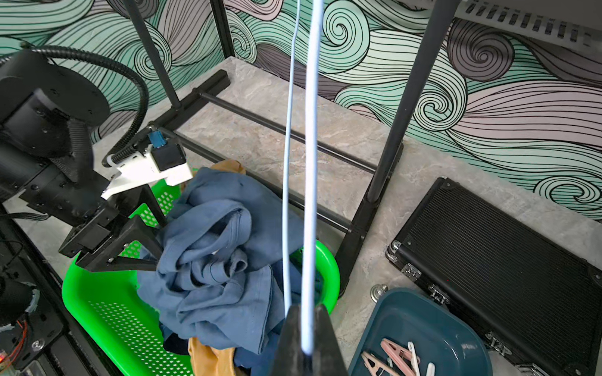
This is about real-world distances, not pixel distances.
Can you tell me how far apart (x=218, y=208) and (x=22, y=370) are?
1.325ft

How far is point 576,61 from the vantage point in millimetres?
405

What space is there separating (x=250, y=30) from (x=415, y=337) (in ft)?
2.890

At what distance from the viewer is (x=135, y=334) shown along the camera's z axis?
1.275ft

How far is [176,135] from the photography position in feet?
2.072

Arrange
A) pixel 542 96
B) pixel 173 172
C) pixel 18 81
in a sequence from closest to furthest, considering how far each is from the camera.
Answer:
pixel 18 81 → pixel 173 172 → pixel 542 96

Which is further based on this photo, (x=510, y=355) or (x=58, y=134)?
(x=510, y=355)

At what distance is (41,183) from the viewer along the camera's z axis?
245 mm

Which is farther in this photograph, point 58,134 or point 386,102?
point 386,102

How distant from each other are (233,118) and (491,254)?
0.664 metres

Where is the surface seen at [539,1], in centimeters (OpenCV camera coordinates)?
(27.9, -20.4, 27.9)

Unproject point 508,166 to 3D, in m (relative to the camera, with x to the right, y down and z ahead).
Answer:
(0.489, -0.049, 0.583)

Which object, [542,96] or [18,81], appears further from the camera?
[542,96]

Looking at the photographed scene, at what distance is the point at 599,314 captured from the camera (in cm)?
38.4

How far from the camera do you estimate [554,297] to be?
15.53 inches

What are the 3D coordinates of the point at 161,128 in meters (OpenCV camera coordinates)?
(-0.359, -0.145, 0.645)

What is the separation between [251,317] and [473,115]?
60.1 cm

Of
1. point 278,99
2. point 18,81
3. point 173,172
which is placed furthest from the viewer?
point 278,99

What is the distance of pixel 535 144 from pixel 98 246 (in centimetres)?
77.0

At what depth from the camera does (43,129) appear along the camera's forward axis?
22.0 cm

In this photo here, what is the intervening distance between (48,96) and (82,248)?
14.7 cm

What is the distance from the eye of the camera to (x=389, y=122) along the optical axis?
711 millimetres

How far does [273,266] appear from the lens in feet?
1.212
